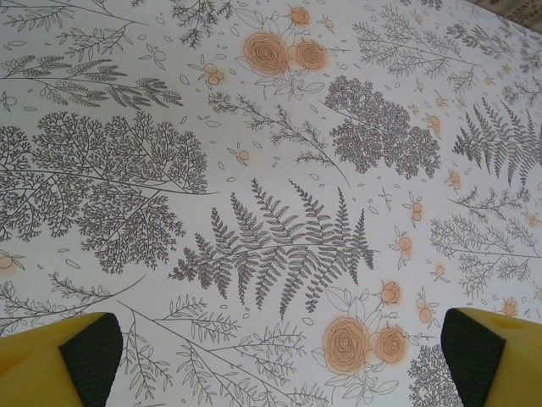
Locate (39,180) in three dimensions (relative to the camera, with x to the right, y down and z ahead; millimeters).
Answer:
(-142, -14, 197)

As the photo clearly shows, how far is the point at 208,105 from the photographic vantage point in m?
0.245

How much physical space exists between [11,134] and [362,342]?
275mm

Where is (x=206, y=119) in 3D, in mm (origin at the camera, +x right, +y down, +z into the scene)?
(-50, -62, 242)

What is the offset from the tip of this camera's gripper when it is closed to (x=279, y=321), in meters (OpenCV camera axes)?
(0.002, 0.048, 0.138)

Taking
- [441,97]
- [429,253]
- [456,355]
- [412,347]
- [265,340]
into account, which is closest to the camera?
[456,355]

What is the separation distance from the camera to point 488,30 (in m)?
0.390

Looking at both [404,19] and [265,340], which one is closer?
[265,340]

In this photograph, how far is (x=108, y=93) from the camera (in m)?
0.222

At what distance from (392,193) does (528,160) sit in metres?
0.202

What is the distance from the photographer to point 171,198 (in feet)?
0.730

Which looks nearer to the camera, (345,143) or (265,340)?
(265,340)

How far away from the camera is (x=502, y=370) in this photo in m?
0.070

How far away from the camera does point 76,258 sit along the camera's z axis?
7.71 inches

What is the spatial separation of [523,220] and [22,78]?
45.4 cm

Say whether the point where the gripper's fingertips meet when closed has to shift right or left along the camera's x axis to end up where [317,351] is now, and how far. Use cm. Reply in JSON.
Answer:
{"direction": "right", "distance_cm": 2.9}

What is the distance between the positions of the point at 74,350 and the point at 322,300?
0.635ft

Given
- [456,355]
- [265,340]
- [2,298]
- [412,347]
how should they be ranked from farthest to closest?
[412,347] → [265,340] → [2,298] → [456,355]

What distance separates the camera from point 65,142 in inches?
8.13

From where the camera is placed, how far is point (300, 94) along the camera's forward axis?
27.6 centimetres

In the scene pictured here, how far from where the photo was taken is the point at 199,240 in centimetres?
22.3

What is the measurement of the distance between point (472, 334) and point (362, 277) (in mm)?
186

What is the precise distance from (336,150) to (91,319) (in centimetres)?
23.0

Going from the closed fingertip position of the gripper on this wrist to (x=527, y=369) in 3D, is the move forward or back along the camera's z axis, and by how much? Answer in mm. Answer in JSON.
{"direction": "back", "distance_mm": 31}

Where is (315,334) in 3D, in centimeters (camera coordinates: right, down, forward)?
(3.0, 9.4, 23.8)

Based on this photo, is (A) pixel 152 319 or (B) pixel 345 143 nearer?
(A) pixel 152 319

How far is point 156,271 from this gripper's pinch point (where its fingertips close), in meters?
0.139
